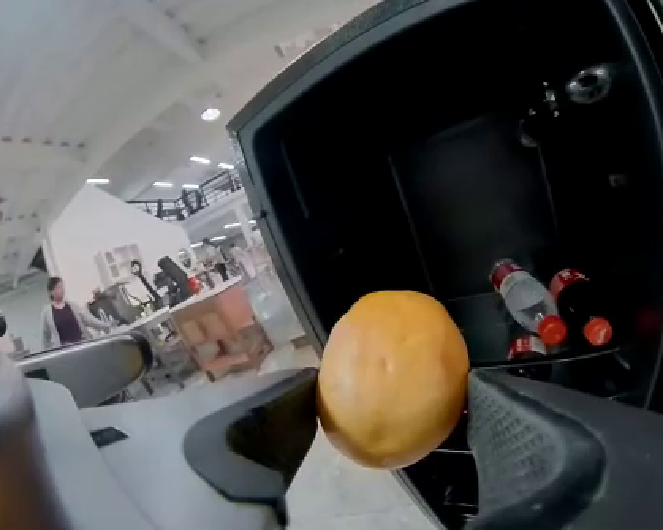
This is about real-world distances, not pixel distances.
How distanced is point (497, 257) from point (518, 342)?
193 mm

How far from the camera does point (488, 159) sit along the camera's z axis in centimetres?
34.9

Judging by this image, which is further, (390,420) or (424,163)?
(424,163)

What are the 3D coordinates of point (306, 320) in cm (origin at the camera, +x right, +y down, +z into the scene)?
(-3.1, 6.6, 28.8)

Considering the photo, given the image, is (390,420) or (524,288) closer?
(390,420)

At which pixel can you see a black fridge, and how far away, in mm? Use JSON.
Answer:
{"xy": [510, 162], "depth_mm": 325}

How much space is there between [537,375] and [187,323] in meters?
2.585

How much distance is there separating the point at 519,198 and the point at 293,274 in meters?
0.408

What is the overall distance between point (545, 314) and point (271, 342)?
8.991 feet

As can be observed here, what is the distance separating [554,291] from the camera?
0.245 metres

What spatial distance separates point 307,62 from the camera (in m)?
0.174

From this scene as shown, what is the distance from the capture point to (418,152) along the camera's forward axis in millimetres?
425

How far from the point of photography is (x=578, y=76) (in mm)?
87

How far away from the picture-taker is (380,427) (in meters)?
0.085

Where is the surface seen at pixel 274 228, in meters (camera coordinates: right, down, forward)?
(-0.062, -0.039, 0.260)

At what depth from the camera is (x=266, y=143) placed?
249mm

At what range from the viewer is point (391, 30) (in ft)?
0.417

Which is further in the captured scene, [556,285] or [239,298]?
[239,298]
